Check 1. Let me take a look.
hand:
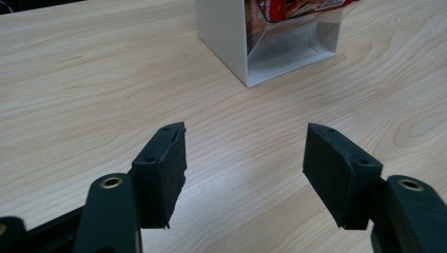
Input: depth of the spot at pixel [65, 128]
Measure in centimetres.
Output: Looks like 21.1 centimeters.
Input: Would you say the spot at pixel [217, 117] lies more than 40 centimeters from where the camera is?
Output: No
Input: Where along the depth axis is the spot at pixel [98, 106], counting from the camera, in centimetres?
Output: 23.1 centimeters.
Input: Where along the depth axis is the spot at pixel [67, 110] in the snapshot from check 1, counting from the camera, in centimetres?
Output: It's 22.6 centimeters away.
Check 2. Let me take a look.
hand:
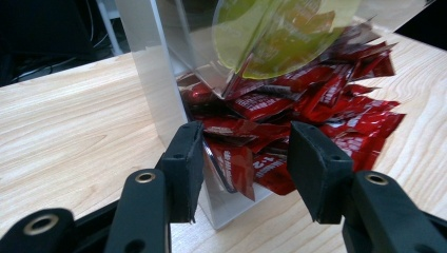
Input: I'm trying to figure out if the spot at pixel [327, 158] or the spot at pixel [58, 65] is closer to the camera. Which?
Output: Pretty sure it's the spot at pixel [327, 158].
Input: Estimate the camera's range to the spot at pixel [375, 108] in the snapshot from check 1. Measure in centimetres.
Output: It's roughly 23.3 centimeters from the lens.
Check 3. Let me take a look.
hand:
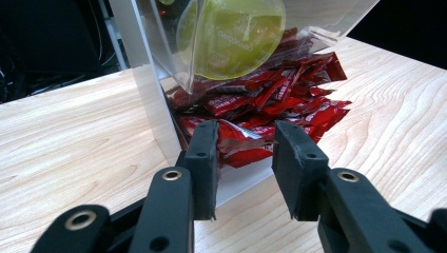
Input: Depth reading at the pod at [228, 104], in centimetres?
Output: I'd say 14.2 centimeters.
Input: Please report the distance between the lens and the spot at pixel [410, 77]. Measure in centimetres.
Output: About 37.8 centimeters from the camera.
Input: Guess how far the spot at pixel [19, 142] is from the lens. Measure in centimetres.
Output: Approximately 28.7 centimeters.
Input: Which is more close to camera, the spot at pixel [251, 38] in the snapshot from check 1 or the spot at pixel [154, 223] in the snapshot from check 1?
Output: The spot at pixel [154, 223] in the snapshot from check 1, by the look of it.
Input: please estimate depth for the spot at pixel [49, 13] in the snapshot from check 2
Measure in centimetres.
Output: The depth is 121.5 centimeters.
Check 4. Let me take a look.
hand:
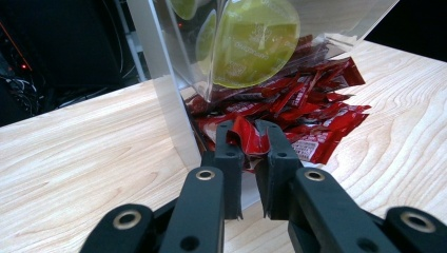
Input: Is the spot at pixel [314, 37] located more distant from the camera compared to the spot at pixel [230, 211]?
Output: Yes
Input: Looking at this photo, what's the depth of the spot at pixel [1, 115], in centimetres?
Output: It's about 108.4 centimeters away.
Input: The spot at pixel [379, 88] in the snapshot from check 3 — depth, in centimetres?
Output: Close to 35.5 centimeters.
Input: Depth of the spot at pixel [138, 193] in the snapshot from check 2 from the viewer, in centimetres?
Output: Roughly 6.2 centimeters.
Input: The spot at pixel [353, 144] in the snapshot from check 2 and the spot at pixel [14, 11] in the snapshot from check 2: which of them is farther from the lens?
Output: That's the spot at pixel [14, 11] in the snapshot from check 2.
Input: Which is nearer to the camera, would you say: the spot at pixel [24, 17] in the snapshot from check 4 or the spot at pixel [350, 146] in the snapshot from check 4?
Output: That would be the spot at pixel [350, 146] in the snapshot from check 4.
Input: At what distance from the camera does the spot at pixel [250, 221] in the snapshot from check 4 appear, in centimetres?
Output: 21.1 centimeters.
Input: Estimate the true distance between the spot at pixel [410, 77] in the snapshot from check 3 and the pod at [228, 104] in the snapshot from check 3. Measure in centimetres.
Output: About 39.5 centimeters.
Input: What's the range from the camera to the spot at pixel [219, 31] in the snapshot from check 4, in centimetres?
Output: Roughly 10.3 centimeters from the viewpoint.
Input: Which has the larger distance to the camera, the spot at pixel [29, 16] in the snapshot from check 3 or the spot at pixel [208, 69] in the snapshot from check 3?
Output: I think the spot at pixel [29, 16] in the snapshot from check 3.
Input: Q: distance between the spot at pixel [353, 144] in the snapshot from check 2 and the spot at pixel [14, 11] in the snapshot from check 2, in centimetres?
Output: approx 172.6 centimeters
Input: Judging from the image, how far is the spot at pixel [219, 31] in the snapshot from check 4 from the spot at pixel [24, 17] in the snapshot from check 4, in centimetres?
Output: Close to 174.4 centimeters.
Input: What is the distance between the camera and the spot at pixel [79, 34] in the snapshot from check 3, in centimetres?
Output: Roughly 129.9 centimeters from the viewpoint.
